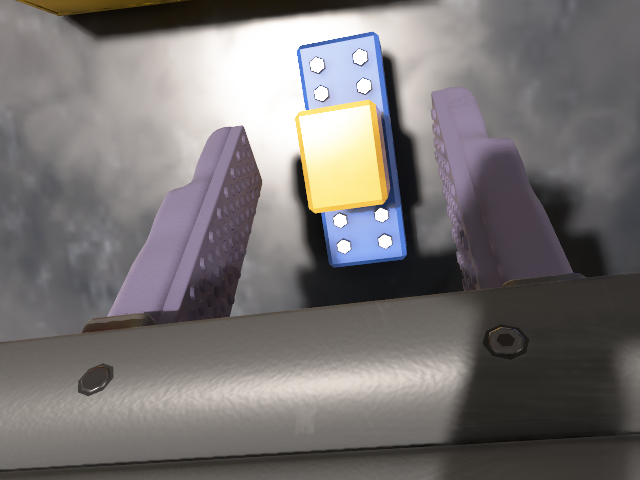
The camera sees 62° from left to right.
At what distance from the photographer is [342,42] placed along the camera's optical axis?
170 mm

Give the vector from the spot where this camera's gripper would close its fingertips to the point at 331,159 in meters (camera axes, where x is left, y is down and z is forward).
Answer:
(0.003, 0.007, -0.007)

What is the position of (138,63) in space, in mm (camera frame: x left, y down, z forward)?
(71, -69, 207)

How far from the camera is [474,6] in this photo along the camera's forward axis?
186 millimetres

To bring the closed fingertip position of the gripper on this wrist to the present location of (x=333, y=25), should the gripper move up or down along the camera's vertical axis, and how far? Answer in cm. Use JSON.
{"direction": "up", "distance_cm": 5.0}

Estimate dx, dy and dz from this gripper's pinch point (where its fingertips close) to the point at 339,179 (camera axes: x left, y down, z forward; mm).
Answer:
(1, 12, -6)

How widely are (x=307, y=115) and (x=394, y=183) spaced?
4.6 cm

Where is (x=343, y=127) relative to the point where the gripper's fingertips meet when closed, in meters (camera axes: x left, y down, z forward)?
(0.000, -0.002, -0.009)

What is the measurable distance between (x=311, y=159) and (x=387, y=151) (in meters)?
0.039

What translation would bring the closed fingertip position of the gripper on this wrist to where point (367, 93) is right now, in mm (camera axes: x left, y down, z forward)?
(-9, -19, 20)

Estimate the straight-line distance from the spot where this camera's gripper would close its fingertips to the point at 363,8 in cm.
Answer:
7.0

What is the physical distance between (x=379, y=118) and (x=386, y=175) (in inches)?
0.67

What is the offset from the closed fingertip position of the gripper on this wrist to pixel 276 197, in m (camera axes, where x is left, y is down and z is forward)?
(0.023, 0.012, 0.059)

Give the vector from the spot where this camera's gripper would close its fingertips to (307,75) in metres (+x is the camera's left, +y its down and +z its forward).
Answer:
(0.010, -0.025, 0.023)

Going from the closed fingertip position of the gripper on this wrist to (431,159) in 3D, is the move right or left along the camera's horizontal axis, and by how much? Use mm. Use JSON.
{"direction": "right", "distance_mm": 36}

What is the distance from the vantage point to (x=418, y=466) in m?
0.050

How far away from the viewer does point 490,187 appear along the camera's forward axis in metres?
0.101

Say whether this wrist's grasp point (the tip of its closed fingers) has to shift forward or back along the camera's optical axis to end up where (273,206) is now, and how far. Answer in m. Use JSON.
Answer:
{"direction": "forward", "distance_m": 0.060}

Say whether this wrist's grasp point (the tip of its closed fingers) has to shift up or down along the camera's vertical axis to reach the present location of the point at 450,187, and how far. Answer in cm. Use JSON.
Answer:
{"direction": "down", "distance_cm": 1.8}

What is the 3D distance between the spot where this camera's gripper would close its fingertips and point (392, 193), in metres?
0.034
